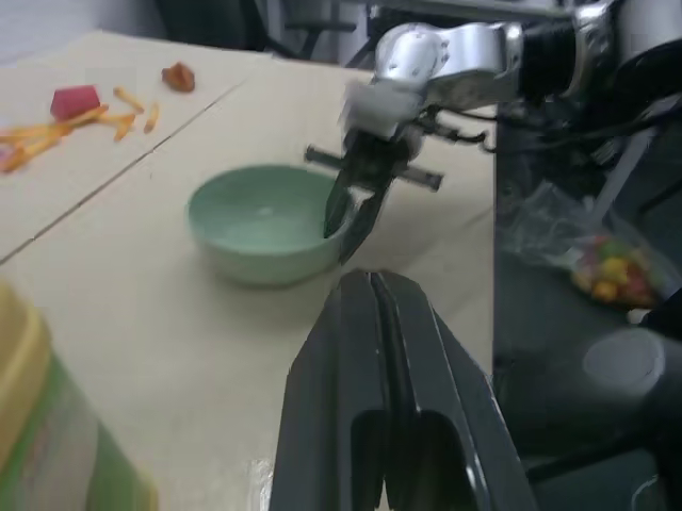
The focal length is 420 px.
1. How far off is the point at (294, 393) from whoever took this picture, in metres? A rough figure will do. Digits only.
0.07
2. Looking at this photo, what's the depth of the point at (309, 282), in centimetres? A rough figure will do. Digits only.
32
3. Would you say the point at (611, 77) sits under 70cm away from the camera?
yes
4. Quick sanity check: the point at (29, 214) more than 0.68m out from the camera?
no
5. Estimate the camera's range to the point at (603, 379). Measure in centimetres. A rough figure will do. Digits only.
35
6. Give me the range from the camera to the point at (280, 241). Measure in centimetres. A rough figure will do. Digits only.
36
